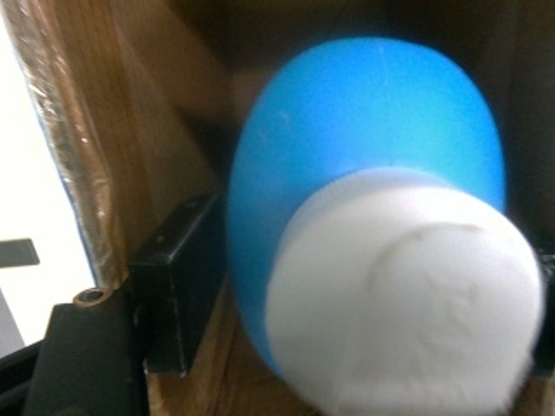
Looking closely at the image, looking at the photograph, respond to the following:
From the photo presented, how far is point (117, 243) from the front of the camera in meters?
0.07

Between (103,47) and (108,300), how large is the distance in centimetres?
5.1

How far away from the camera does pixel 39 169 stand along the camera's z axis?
26.4 centimetres

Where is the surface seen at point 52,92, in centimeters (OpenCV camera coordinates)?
(-3.8, -2.0, 6.6)

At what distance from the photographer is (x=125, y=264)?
0.07 m

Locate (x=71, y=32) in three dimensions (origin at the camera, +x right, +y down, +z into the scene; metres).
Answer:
(-0.037, -0.032, 0.070)

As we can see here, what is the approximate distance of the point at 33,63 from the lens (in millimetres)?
64

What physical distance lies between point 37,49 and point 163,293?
4.6 centimetres

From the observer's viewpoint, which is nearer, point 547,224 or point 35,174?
point 547,224

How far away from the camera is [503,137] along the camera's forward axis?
0.08 metres

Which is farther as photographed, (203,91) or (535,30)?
(203,91)

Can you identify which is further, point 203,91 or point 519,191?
point 203,91

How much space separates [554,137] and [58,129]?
0.09m

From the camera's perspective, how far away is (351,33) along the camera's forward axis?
20.6 centimetres

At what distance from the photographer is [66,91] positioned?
0.07 m

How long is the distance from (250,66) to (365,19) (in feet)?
0.22

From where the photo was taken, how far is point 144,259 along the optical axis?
69 mm
